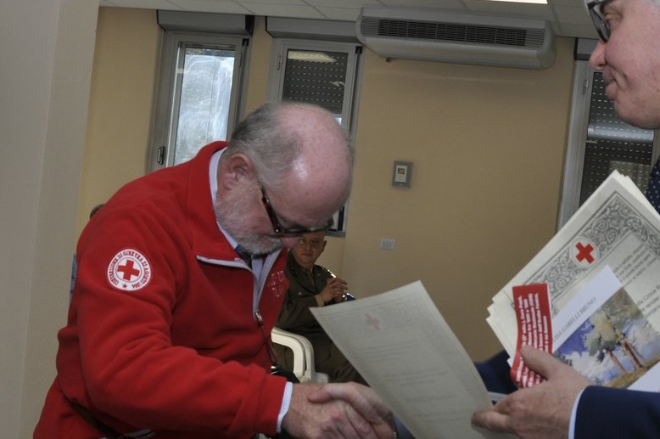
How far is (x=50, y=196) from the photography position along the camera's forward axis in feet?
11.2

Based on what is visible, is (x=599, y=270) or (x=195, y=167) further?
(x=195, y=167)

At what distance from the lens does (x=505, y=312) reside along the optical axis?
42.8 inches

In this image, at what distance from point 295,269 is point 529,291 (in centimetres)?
479

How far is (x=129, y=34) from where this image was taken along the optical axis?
9.56 meters

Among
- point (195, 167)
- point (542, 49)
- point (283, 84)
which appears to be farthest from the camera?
point (283, 84)

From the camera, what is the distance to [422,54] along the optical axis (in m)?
8.33

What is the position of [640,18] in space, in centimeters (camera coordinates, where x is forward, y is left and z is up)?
(113, -39, 25)

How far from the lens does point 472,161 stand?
28.2 feet

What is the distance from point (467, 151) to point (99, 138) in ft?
12.4

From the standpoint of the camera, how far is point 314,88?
30.4ft

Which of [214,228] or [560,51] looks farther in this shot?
[560,51]

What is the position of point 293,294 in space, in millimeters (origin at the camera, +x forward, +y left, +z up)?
(5739, 230, -475)

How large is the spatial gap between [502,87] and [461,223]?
1.34 meters

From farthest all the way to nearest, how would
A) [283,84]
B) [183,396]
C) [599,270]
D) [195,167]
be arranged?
[283,84] → [195,167] → [183,396] → [599,270]

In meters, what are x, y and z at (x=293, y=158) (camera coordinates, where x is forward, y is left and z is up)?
(1.65, 0.07, 0.11)

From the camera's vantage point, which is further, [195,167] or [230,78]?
[230,78]

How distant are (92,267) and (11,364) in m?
2.04

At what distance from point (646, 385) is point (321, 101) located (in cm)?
841

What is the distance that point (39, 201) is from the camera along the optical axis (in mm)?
3374

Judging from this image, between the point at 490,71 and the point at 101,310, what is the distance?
747cm

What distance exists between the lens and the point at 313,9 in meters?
8.57

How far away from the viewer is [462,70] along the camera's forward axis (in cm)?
862
